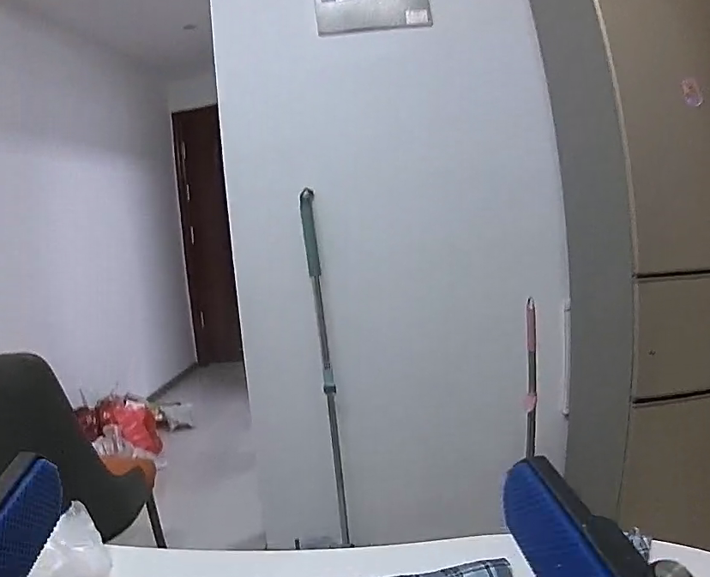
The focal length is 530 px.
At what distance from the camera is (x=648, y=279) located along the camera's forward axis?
90.5cm

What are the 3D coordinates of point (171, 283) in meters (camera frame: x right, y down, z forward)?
(-1.406, -0.044, 3.893)

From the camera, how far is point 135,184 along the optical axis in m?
3.401

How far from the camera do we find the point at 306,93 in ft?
4.573

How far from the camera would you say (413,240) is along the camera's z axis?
141.9 cm

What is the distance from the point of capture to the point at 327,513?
59.74 inches

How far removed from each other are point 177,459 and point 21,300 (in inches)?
44.86

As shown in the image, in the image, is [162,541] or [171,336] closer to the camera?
[162,541]

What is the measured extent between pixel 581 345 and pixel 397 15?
3.358 ft

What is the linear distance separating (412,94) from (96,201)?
2.277 metres

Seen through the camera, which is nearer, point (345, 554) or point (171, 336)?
point (345, 554)

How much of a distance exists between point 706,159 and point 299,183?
102.9cm

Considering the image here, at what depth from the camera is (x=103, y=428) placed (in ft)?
6.914

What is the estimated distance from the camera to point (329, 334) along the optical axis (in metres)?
1.459

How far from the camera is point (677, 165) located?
2.837ft

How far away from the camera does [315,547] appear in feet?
5.034

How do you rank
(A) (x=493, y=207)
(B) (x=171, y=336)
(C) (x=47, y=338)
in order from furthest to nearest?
(B) (x=171, y=336), (C) (x=47, y=338), (A) (x=493, y=207)

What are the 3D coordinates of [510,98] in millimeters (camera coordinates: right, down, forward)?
(442, -521, 1349)

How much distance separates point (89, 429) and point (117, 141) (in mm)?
1940

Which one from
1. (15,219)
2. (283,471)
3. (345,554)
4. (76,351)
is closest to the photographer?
(345,554)

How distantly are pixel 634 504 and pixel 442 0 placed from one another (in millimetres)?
1366

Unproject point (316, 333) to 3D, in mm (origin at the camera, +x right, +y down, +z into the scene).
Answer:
(-105, 126, 1460)

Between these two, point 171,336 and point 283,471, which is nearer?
point 283,471
